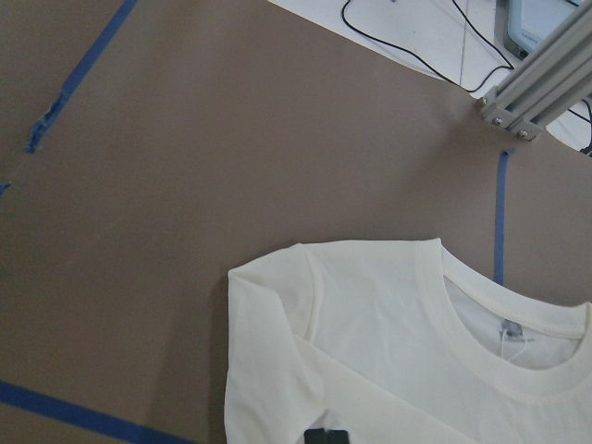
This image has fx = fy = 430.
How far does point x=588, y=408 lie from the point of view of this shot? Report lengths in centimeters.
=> ~36.7 cm
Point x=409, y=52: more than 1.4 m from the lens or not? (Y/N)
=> N
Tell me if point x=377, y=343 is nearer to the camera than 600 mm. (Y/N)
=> Y
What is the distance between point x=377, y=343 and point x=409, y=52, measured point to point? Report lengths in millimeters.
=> ~494 mm
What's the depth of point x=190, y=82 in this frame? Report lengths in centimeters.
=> ~37.5 cm
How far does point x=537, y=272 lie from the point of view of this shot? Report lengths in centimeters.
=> ~41.2 cm
